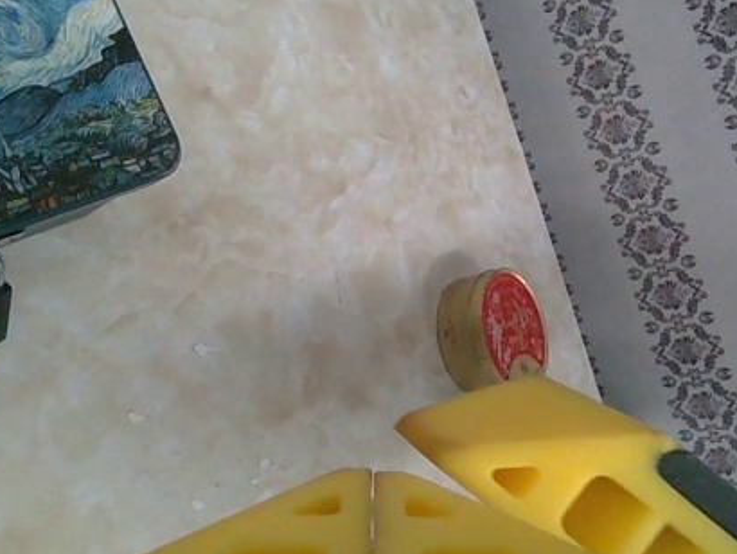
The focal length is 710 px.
The surface at [304, 533] is how far from the camera (centimetres)?
Answer:
7.4 centimeters
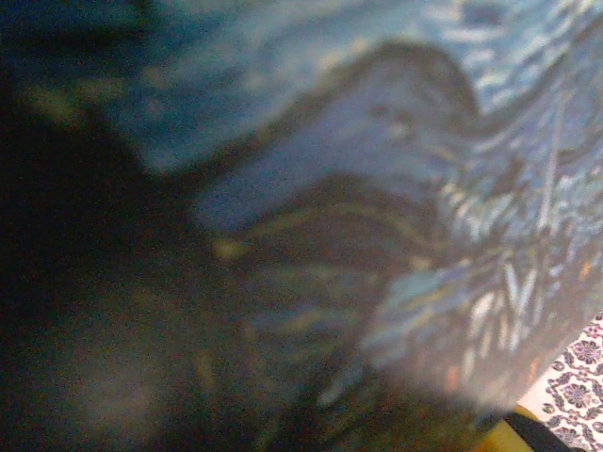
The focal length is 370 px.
The surface at [567, 419] is how far from the camera (centimetres)?
Answer:
49.0 centimeters
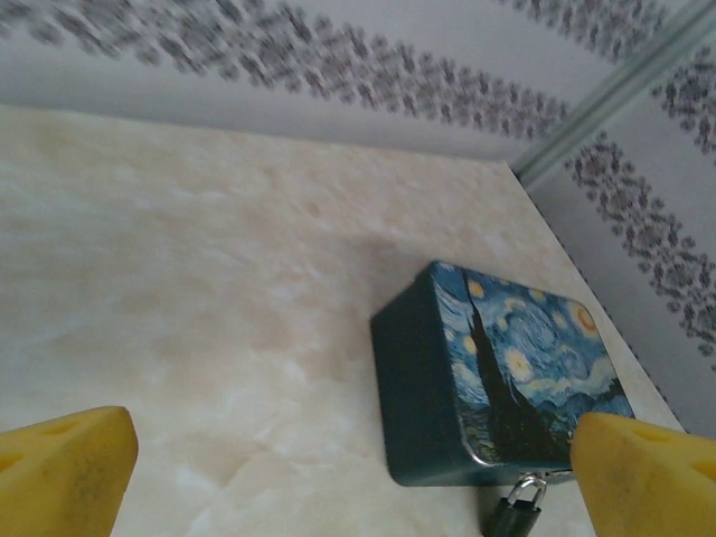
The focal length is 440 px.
The surface at [264, 273] is how far from the camera (centimetres)?
Answer:
30.9 centimeters
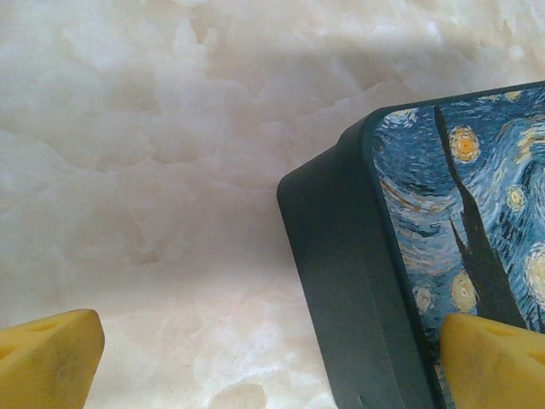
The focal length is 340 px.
The surface at [386, 224] is how far from the camera (centimetres)?
Answer:
9.4 centimeters
